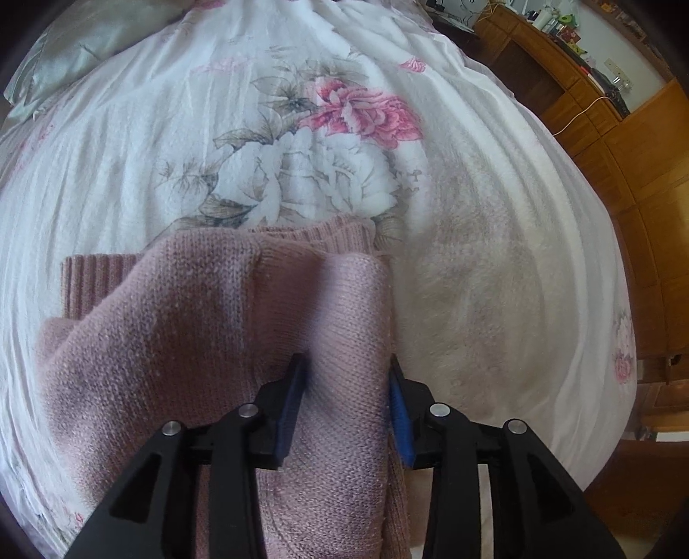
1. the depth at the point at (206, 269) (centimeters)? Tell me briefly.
Its depth is about 10.0 cm.
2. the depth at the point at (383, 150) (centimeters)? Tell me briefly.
Its depth is about 19.5 cm.
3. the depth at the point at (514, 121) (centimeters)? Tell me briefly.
Its depth is about 26.6 cm.
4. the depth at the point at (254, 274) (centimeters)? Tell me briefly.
Its depth is about 11.1 cm.
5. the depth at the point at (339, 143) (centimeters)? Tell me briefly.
Its depth is about 19.1 cm.
